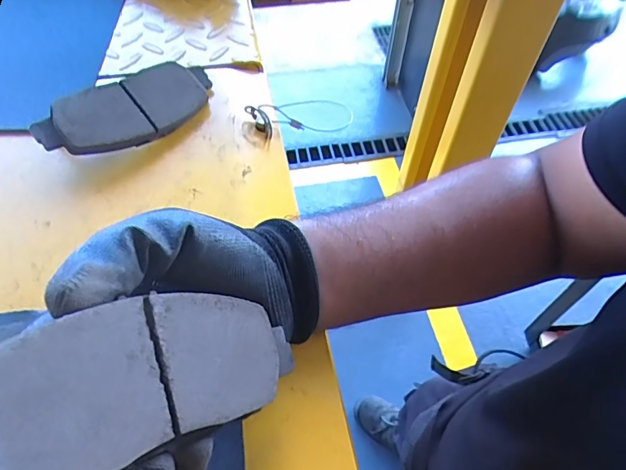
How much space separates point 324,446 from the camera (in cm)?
24.6

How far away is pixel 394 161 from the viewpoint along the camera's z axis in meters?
2.147

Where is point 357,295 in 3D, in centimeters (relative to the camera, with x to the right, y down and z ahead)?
(2.6, 3.6, 26.6)

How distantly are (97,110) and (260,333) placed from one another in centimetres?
24.0

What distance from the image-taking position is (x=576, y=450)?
0.260m

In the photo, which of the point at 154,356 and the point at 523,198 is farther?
the point at 523,198

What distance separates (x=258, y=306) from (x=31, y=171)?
247 millimetres

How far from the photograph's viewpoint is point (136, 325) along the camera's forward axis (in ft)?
0.555

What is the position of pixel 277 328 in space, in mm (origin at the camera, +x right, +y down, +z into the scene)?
(-18, 47, 229)

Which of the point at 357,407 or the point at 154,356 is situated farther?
the point at 357,407

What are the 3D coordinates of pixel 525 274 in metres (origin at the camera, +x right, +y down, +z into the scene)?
(0.149, 0.027, 0.320)

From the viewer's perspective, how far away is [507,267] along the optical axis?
312 millimetres

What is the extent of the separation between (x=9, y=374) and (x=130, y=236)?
6.3 cm

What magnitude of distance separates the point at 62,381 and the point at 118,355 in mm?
19

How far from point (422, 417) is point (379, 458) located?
75.7 centimetres

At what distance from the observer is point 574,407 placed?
0.266m

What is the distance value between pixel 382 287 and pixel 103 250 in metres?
0.161

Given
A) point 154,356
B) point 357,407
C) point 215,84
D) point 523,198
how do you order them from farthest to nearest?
point 357,407 > point 215,84 > point 523,198 > point 154,356

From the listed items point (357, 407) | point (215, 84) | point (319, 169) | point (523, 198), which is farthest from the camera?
point (319, 169)

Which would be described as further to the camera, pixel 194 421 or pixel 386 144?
pixel 386 144

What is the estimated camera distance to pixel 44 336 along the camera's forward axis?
14.6 cm

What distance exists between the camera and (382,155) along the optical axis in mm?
2189

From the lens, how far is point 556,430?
28.0 centimetres
